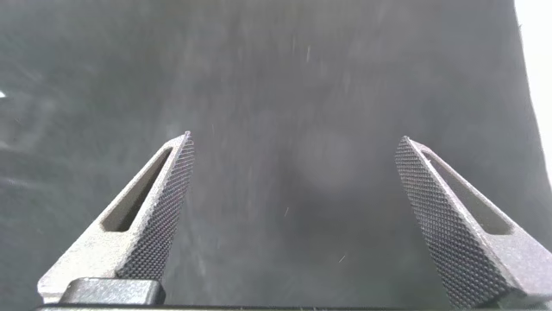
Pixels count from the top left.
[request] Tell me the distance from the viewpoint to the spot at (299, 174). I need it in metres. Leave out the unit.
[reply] 0.219
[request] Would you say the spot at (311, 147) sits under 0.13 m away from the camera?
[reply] no
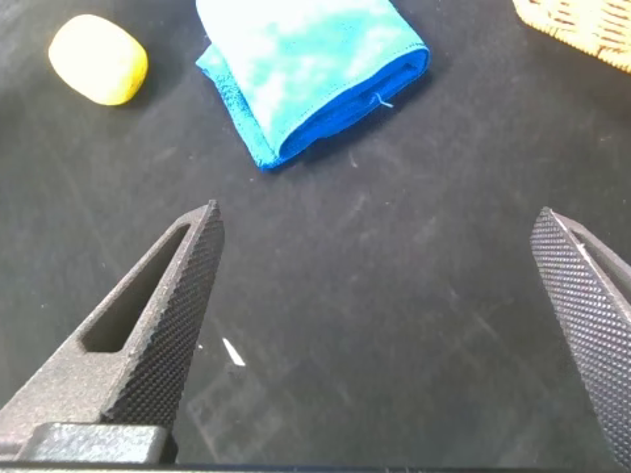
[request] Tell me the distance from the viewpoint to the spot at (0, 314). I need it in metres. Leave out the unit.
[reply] 0.353
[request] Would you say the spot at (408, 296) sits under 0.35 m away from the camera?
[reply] yes
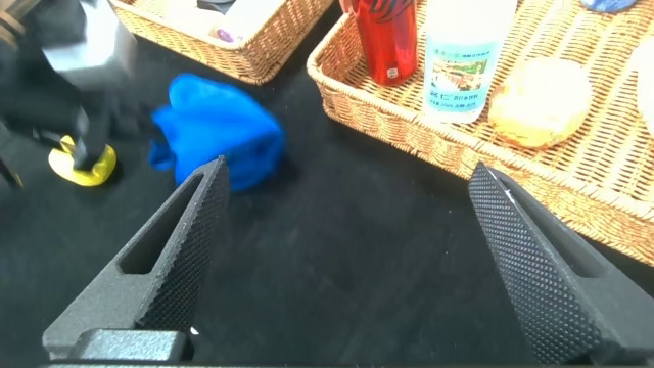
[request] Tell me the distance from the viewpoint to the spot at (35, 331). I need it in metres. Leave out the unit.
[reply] 0.369
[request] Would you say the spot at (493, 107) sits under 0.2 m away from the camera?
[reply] no
